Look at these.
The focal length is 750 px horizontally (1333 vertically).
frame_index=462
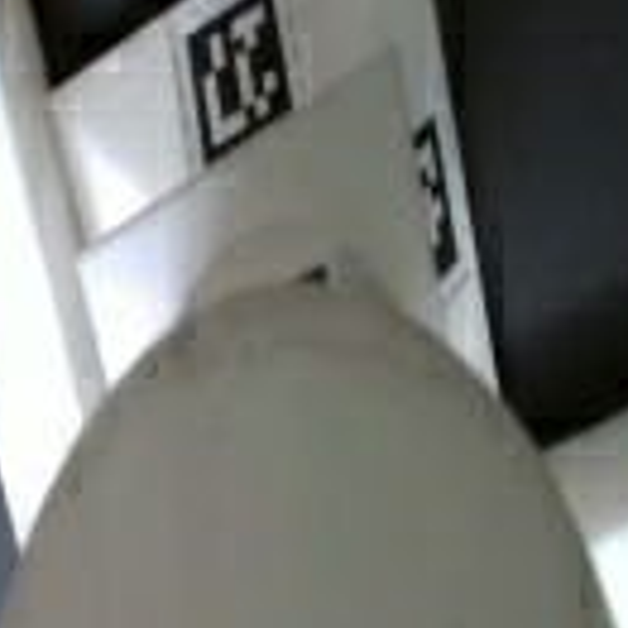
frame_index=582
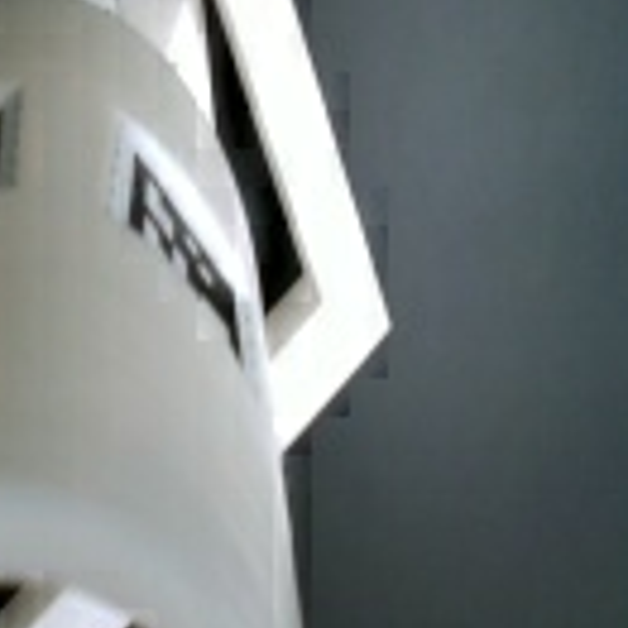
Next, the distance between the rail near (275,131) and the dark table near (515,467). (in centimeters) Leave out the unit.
14.6

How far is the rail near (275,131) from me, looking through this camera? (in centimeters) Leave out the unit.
26.5

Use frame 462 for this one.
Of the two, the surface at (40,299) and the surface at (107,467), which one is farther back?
surface at (40,299)

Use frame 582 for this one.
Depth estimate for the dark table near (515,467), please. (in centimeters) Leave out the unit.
34.1

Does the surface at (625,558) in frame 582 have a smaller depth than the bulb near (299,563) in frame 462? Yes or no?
No.

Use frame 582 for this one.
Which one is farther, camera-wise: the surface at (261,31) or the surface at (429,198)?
surface at (429,198)

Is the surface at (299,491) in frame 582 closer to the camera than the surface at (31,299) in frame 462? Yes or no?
No.

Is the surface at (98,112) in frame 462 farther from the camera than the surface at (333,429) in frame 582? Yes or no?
No.

